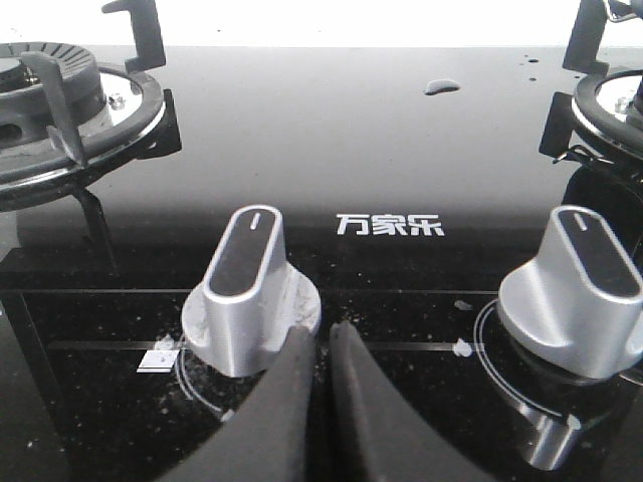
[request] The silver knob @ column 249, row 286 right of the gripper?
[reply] No
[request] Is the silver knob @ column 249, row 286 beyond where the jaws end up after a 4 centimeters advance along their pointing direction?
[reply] No
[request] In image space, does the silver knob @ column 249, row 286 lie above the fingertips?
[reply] Yes
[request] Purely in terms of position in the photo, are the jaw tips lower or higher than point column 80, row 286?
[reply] Lower
